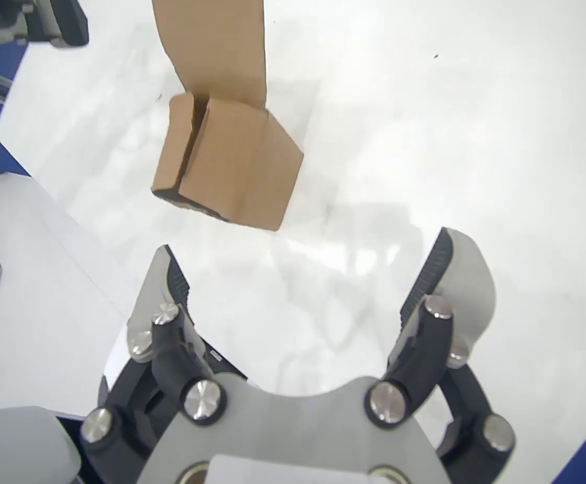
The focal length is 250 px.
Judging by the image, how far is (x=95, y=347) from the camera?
1126mm

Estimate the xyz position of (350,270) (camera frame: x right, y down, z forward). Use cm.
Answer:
(5.2, 2.4, 22.1)

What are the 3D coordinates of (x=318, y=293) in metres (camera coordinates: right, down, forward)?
(0.025, 0.046, 0.230)

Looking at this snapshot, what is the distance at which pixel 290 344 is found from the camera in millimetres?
238

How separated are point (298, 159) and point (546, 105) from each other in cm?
19.7

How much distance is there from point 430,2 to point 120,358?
1.006 meters

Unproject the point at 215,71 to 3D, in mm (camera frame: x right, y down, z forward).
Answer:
(-50, -113, 156)

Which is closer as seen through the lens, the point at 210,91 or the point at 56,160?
the point at 210,91

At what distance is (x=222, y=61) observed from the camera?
150 millimetres

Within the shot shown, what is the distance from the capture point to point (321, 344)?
0.749ft

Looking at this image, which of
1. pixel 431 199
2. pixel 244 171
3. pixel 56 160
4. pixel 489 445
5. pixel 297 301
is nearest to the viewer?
pixel 489 445

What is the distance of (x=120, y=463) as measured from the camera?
58 millimetres

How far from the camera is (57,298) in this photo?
49.18 inches

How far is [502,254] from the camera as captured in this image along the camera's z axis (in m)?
0.185

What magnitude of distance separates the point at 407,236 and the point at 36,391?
1.998 m

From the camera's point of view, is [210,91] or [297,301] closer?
[210,91]

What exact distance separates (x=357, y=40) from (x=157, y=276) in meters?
0.268

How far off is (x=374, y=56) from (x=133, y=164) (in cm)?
30.6

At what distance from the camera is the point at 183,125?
0.547 feet

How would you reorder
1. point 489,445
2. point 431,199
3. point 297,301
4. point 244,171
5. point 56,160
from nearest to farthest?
point 489,445 → point 244,171 → point 431,199 → point 297,301 → point 56,160

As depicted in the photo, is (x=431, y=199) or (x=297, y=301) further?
(x=297, y=301)

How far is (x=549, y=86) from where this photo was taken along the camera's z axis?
0.573ft

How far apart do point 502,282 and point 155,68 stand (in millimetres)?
447
